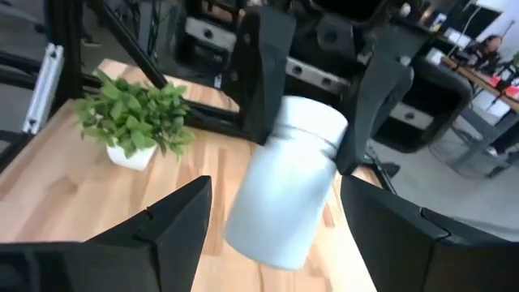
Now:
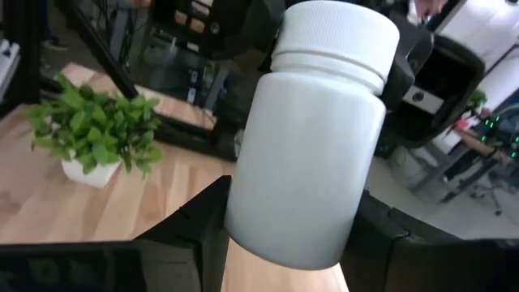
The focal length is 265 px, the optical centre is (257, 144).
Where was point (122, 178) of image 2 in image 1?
[158, 161]
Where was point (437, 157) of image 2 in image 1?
[480, 130]
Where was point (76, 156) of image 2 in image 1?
[118, 143]
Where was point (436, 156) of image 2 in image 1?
[479, 128]
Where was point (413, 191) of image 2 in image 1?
[454, 167]
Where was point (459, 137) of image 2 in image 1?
[508, 106]
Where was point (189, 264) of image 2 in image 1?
on the gripper
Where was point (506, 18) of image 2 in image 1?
out of view
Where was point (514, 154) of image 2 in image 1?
out of view
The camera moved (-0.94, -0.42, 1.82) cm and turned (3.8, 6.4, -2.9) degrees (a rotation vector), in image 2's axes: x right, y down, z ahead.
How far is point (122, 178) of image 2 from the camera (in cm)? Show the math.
Same point in image 1: (158, 161)
Lens distortion: small
With the camera's turn undone = (158, 161) rotated by (-3.8, -6.4, 2.9) degrees = (121, 174)
Parallax in y = 174 - 178 = -4 px, too small to triangulate
Depth by eye ~ 42.6 cm
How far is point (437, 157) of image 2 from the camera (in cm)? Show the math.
Same point in image 1: (480, 130)
Lens distortion: small
With the camera's turn undone = (480, 130) rotated by (-3.8, -6.4, 2.9) degrees = (434, 158)
Parallax in x = 434 - 437 = -3 px, too small to triangulate
Depth by eye ~ 287.9 cm
